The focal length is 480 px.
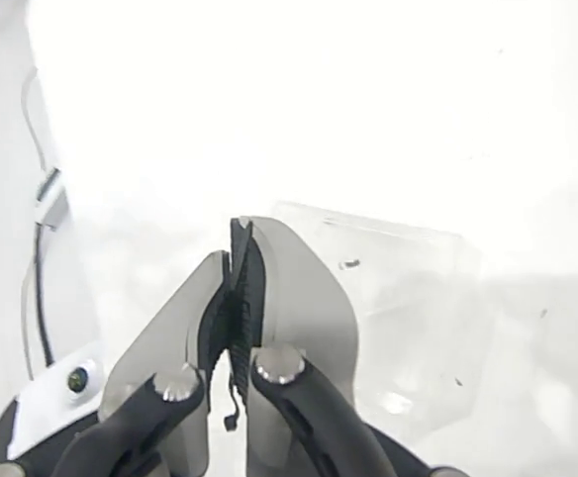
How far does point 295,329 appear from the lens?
3.90 inches

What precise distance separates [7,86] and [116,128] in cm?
197.2

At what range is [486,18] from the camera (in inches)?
9.79

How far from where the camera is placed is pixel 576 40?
0.227 meters

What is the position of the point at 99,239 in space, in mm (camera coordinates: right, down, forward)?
(-149, 1, 374)

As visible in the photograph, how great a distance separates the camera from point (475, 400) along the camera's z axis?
0.224 metres

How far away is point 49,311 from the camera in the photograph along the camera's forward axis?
4.789 feet

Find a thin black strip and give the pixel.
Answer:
(233, 423)

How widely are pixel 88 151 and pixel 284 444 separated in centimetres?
37.7

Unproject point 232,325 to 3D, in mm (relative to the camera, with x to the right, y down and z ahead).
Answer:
(-12, 21, 116)

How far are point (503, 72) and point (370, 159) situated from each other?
0.072m

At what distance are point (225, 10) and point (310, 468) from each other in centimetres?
33.6

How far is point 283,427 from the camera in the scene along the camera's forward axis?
8.3cm

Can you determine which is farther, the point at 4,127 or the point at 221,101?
the point at 4,127

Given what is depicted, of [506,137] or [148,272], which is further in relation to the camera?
[148,272]

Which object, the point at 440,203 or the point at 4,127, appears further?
the point at 4,127

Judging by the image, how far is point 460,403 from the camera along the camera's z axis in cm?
22.8

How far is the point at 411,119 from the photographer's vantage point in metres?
0.260
